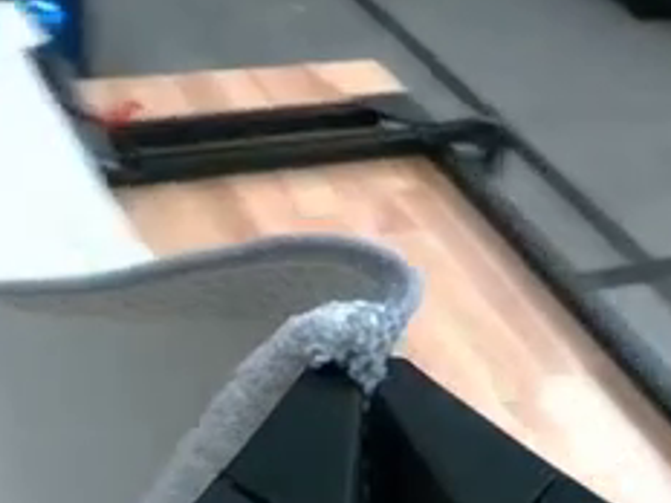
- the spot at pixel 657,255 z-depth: 7.7 ft
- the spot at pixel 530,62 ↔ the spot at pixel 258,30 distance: 3.0 ft
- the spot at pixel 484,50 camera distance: 10.6 ft
